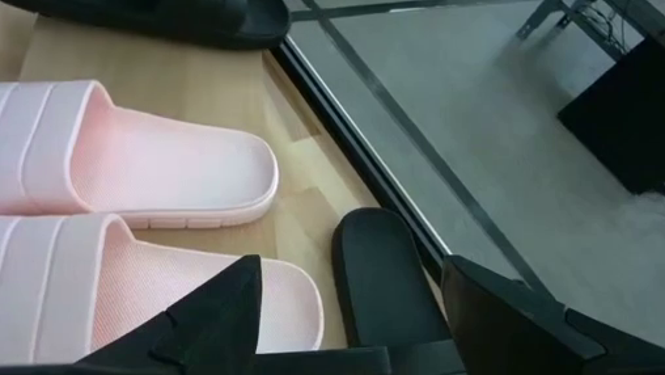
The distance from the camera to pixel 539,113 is 2.45 metres.
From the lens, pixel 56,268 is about 0.22 metres away.
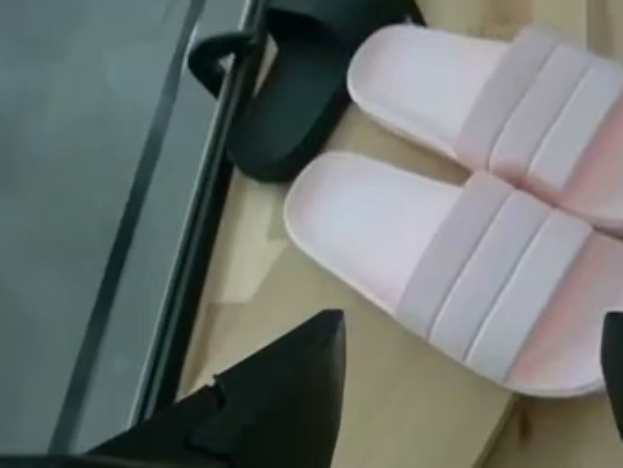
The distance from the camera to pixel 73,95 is 2.49 metres.
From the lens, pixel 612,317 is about 0.10 metres away.
